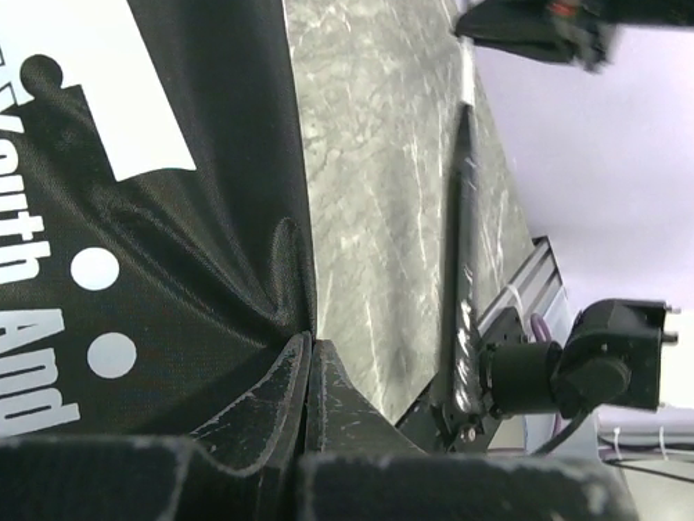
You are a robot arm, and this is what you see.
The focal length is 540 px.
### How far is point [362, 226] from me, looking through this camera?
Roughly 39 centimeters.

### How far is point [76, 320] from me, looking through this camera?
Roughly 17 centimeters.

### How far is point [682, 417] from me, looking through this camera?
Roughly 70 centimeters.

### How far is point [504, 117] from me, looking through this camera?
Roughly 68 centimeters.

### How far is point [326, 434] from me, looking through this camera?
Roughly 8 centimeters.

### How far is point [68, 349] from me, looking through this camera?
Roughly 17 centimeters.

